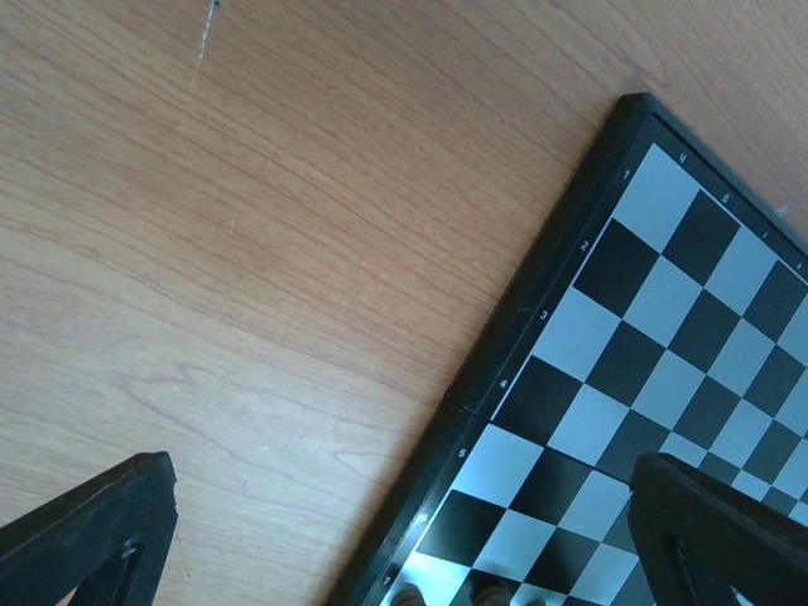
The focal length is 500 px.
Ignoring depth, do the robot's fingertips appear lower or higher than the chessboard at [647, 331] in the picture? Lower
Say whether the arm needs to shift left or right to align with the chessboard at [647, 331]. Right
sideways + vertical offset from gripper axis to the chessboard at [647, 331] Right by 4.2 in, down by 1.2 in
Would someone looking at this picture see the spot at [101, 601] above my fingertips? No
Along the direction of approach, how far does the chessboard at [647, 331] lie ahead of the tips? Approx. 4.7 in
